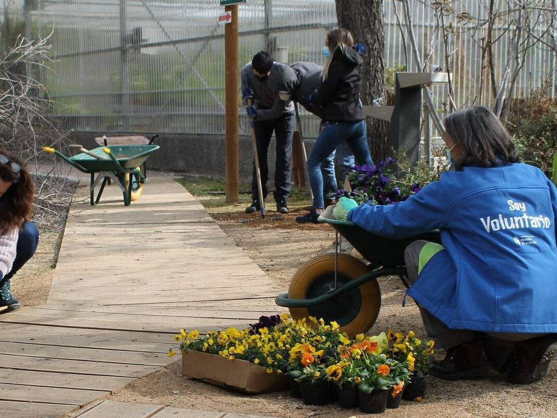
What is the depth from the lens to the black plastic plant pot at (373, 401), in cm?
288.3
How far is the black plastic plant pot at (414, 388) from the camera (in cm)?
305.1
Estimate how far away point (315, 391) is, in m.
2.992
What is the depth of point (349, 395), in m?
2.943
